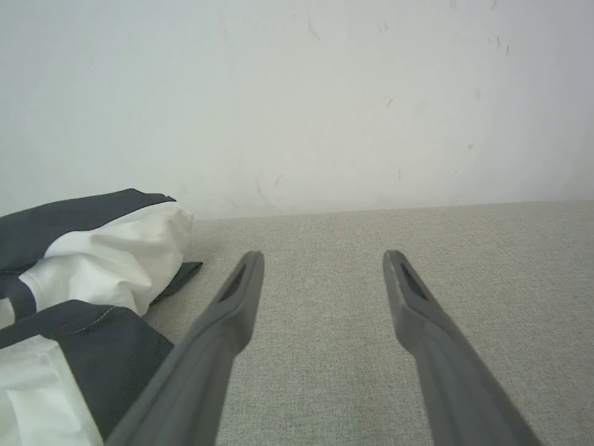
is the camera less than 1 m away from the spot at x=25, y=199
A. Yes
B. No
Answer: A
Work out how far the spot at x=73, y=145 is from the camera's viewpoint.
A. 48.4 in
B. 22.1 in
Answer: B
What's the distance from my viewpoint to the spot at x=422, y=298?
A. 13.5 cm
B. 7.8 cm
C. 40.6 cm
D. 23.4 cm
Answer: B
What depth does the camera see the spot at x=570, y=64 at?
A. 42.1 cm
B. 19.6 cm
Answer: A
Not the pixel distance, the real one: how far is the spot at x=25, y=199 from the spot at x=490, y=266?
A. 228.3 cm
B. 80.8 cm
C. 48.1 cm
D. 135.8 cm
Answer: B
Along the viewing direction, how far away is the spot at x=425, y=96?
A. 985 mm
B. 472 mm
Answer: B
